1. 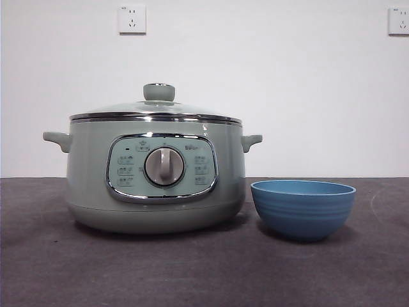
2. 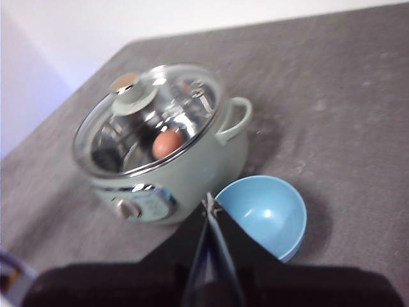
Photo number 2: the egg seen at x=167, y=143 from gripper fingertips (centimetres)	31.8
